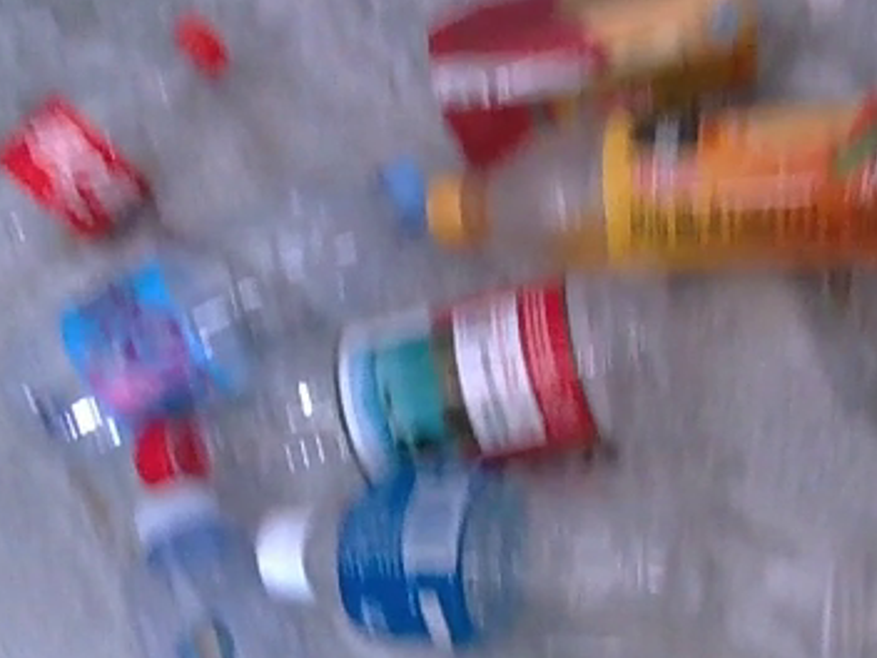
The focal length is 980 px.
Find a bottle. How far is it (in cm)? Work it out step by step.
Location: (798, 185)
Opposite edges: (657, 116), (665, 268)
Size in the image = √((665 − 657)² + (268 − 116)²) = 152 px
Real size ≈ 5.9 cm
Depth = focal length × real size ÷ size in the image = 980 × 5.9 ÷ 152 = 38.0 cm
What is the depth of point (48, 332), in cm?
40.5
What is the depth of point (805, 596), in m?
0.34
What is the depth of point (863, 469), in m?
0.36
